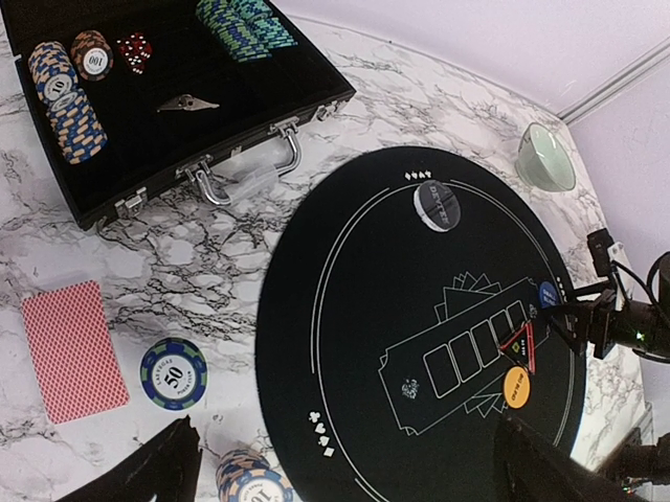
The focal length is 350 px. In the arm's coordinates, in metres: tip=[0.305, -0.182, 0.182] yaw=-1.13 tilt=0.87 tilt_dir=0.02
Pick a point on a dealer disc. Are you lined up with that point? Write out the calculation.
Dealer disc: at (173, 370)
Going straight down, the gripper lands at: (243, 403)
Offset right in the image ≈ -0.051 m
Offset up in the image ≈ 0.020 m
Image right, in the arm's axes = (cos(yaw), sin(yaw)) = (cos(-1.13), sin(-1.13)) = (0.427, -0.904)
Image up, in the arm's axes = (-sin(yaw), cos(yaw)) = (0.904, 0.427)
Move = offset right · image right + offset up · image up = -0.051 · (0.427, -0.904) + 0.020 · (0.904, 0.427) = (-0.004, 0.055) m
Target = tip + move = (0.305, -0.182) + (-0.004, 0.055) = (0.301, -0.127) m
Distance to move = √((-0.004)² + 0.055²) = 0.055 m
Lined up (within 0.02 m)? 0.055 ≥ 0.02, so no
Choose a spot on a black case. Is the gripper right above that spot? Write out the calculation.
Black case: at (154, 151)
Going straight down, the gripper lands at: (243, 403)
Offset right in the image ≈ -0.093 m
Offset up in the image ≈ 0.187 m
Image right, in the arm's axes = (cos(yaw), sin(yaw)) = (cos(-1.13), sin(-1.13)) = (0.427, -0.904)
Image up, in the arm's axes = (-sin(yaw), cos(yaw)) = (0.904, 0.427)
Move = offset right · image right + offset up · image up = -0.093 · (0.427, -0.904) + 0.187 · (0.904, 0.427) = (0.129, 0.164) m
Target = tip + move = (0.305, -0.182) + (0.129, 0.164) = (0.434, -0.018) m
Distance to move = √(0.129² + 0.164²) = 0.209 m
Lined up (within 0.02 m)? 0.209 ≥ 0.02, so no
